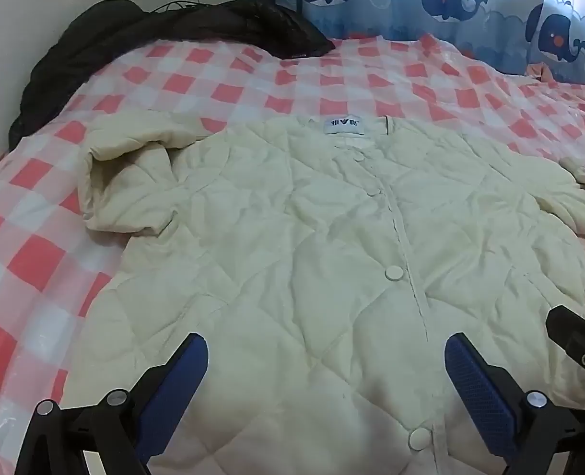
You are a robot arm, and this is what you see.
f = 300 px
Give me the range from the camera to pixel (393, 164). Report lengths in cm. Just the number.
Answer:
39.1
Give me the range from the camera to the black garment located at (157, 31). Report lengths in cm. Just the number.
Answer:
55.2
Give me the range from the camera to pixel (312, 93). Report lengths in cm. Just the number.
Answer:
57.7
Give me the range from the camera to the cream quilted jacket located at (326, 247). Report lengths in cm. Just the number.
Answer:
26.0
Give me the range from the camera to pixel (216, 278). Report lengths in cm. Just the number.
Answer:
24.5
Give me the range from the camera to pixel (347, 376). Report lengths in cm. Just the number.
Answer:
17.0
